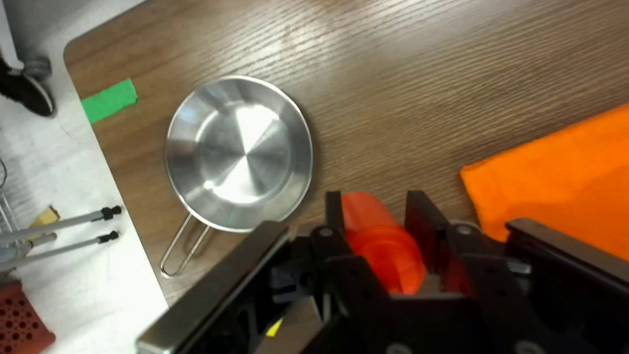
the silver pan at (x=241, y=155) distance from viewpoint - 13.5 in.
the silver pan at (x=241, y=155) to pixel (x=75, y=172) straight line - 42.5 in.
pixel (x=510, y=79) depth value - 11.8 in.
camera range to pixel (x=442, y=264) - 5.1 in.
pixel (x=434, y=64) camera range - 12.1 in.
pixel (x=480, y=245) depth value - 4.5 in.
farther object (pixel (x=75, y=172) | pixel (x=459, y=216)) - Pixel (x=75, y=172).
